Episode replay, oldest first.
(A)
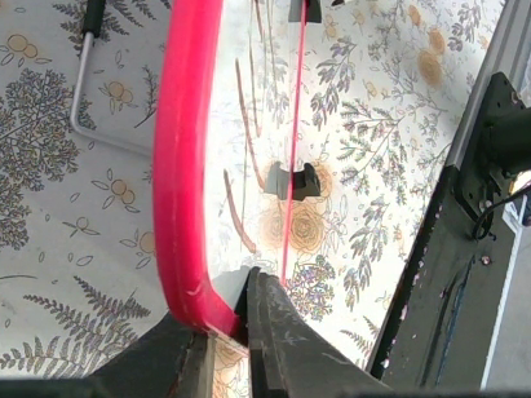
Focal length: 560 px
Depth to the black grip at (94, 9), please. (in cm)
32.9 cm.
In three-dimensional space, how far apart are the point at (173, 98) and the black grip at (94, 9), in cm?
28.1 cm.
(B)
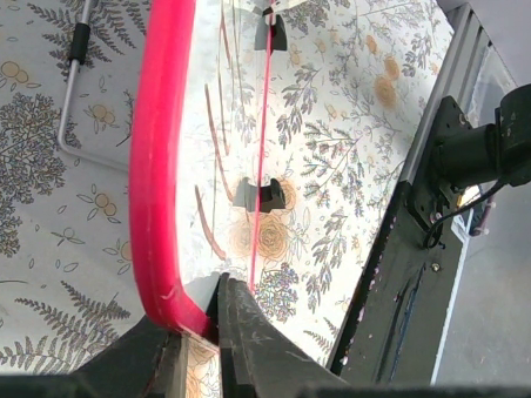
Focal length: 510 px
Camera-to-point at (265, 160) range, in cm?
43.0 cm.
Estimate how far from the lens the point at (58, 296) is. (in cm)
28.2 cm.
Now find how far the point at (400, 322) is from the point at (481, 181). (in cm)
19.7 cm.
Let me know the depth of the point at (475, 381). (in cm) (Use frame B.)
57.5 cm.
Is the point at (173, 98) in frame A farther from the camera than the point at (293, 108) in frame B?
Nope.
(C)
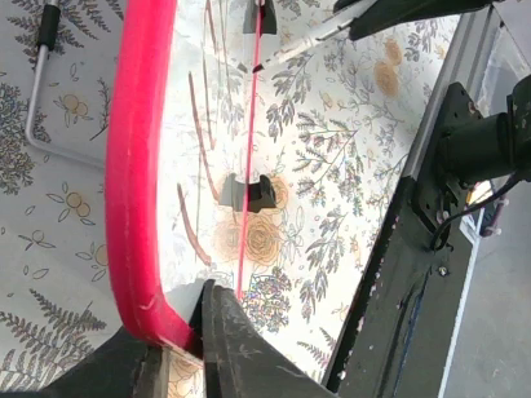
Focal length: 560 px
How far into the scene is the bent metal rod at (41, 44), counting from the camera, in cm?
31.7 cm.
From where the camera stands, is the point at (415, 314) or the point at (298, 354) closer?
The point at (298, 354).
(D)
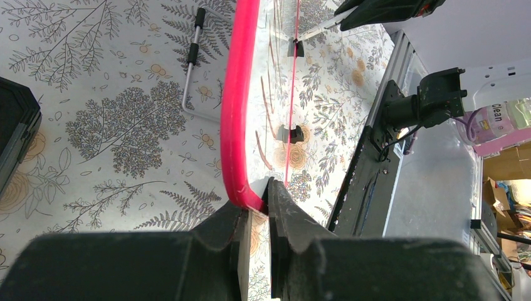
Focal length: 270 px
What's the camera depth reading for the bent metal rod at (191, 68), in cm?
32.9 cm.
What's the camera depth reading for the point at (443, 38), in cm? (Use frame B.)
72.0 cm.
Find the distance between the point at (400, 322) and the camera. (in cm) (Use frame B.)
50.2 cm.
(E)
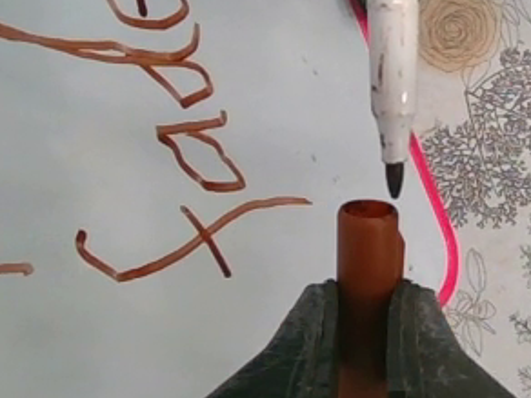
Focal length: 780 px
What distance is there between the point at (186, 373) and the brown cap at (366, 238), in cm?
12.2 cm.
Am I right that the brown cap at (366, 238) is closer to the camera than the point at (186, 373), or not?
Yep.
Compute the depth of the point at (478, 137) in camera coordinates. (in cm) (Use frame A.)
58.8 cm.
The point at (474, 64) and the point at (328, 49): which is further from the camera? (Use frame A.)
The point at (474, 64).
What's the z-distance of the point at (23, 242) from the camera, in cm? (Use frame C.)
28.7 cm.
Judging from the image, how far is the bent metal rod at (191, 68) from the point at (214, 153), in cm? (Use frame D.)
10.7 cm.
